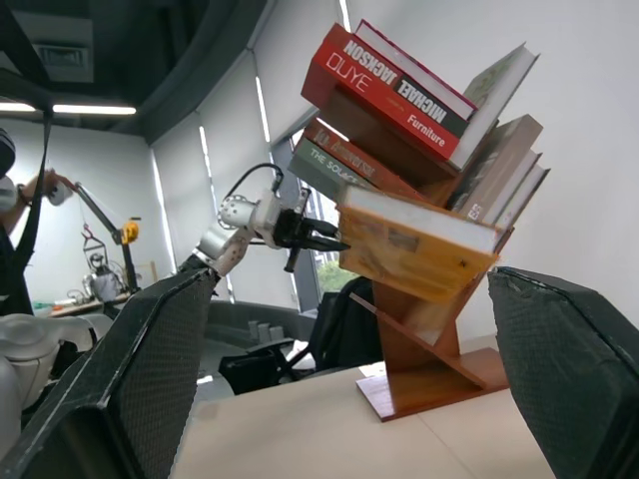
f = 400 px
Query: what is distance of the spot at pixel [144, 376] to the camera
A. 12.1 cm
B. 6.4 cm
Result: B
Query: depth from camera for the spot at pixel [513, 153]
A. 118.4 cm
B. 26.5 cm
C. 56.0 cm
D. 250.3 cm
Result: C
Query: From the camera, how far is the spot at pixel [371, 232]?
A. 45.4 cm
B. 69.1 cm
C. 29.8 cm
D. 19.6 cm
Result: A
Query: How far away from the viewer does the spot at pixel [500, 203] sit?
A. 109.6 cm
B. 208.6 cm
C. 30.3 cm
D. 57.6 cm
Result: D
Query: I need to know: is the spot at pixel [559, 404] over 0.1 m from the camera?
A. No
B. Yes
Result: A
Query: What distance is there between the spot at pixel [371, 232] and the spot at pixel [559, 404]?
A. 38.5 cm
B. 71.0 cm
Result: A
